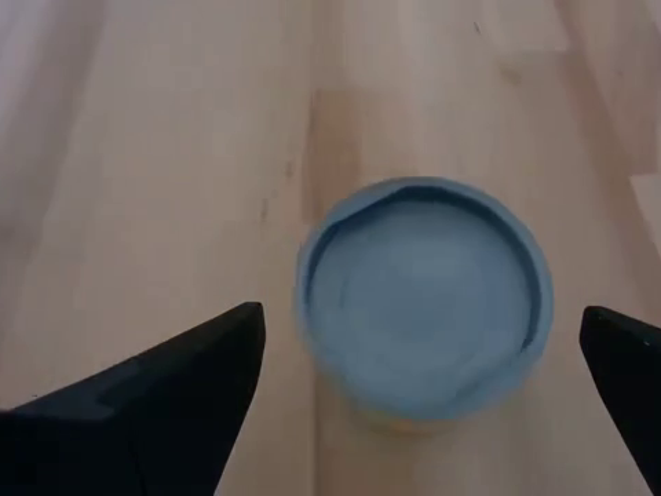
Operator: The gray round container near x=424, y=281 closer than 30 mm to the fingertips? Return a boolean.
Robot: true
